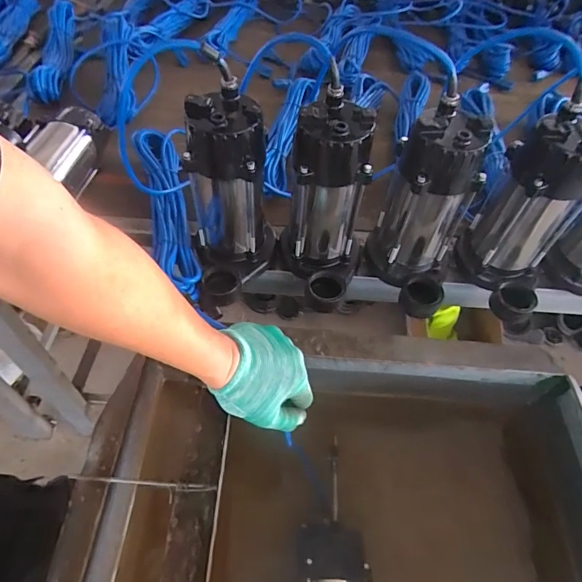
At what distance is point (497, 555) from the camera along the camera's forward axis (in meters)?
0.533

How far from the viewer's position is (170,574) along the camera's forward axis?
1.302 feet

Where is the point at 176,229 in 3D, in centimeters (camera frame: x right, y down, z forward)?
(-17.2, -9.3, 63.2)

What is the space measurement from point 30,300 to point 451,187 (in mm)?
425

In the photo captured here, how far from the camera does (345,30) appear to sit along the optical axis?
1068mm

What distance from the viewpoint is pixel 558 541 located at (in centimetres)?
52.1

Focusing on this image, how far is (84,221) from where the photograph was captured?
25.9 centimetres

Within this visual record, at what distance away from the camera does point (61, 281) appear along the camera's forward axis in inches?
10.49

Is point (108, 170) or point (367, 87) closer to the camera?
point (108, 170)

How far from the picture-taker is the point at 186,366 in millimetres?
394

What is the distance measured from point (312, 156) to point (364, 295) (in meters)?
0.266

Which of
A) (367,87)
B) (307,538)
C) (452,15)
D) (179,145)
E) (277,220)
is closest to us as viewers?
(307,538)

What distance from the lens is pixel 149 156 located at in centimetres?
70.4

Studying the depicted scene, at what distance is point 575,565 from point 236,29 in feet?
4.105

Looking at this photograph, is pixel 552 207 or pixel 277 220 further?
pixel 277 220

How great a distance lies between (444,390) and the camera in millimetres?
609

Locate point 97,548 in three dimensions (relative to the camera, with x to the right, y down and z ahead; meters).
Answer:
(-0.198, 0.264, 0.431)

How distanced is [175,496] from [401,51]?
1.029 m

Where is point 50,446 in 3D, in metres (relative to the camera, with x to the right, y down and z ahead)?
(-0.697, 0.451, 1.217)

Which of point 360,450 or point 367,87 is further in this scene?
point 367,87

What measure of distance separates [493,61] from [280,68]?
1.633 ft

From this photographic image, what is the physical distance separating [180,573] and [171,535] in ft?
0.113

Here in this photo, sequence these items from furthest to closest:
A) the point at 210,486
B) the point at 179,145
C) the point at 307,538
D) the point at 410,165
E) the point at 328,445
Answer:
the point at 179,145 > the point at 328,445 > the point at 307,538 > the point at 410,165 > the point at 210,486
